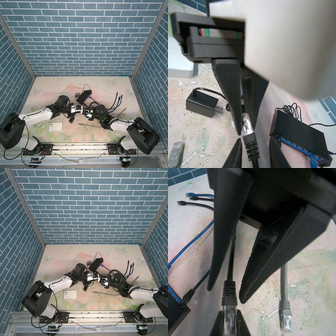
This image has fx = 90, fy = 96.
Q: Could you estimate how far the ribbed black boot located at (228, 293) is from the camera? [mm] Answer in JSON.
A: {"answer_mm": 83}
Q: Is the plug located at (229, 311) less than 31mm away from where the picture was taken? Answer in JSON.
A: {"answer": false}
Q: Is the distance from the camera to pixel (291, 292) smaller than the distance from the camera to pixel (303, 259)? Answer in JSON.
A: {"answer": true}
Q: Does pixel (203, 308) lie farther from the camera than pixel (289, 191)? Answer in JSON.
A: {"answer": true}
